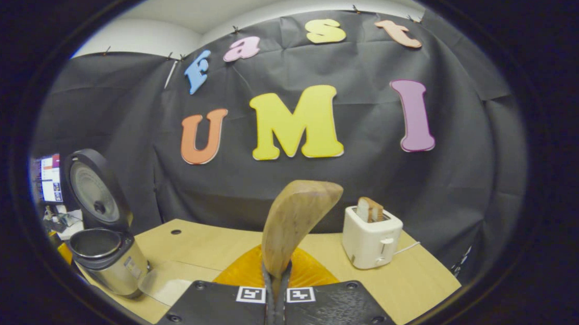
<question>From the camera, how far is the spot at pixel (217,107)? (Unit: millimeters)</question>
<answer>770 millimeters</answer>
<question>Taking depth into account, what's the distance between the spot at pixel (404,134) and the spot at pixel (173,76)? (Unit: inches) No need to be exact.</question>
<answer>58 inches</answer>
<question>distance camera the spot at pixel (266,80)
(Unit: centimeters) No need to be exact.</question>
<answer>69 centimeters</answer>
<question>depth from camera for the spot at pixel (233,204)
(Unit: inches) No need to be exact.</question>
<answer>28 inches</answer>
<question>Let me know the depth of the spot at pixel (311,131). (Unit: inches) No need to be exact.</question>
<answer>24 inches</answer>
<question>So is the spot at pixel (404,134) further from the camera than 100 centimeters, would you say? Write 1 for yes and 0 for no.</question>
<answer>0</answer>
